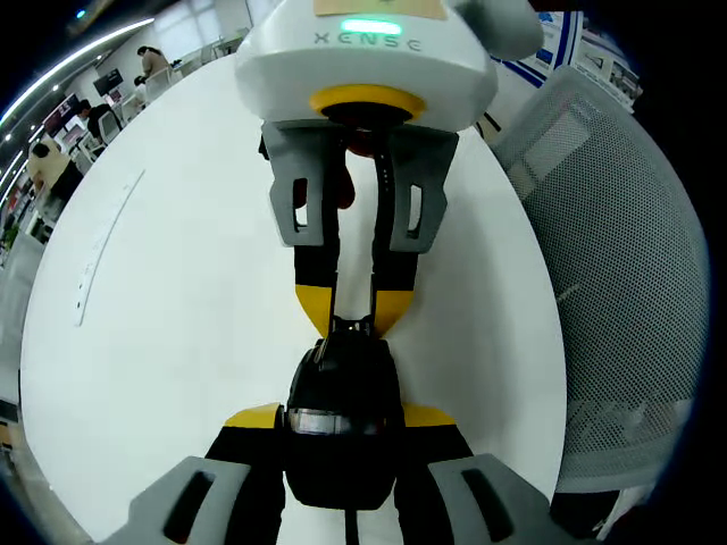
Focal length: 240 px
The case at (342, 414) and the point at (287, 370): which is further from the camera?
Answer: point at (287, 370)
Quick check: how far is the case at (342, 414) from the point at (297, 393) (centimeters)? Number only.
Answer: 2.0
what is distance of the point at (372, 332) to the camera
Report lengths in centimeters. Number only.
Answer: 15.4
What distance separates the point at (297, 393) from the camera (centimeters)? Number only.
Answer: 8.4
